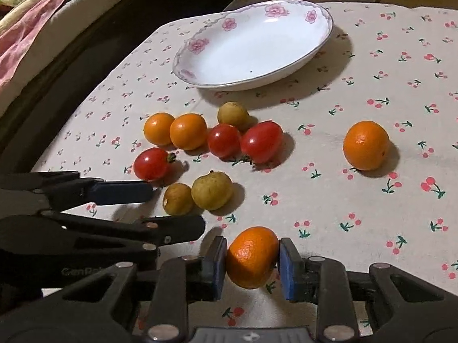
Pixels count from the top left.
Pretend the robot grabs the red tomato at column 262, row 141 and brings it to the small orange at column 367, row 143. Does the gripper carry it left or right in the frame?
Right.
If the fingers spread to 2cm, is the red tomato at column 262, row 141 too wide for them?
Yes.
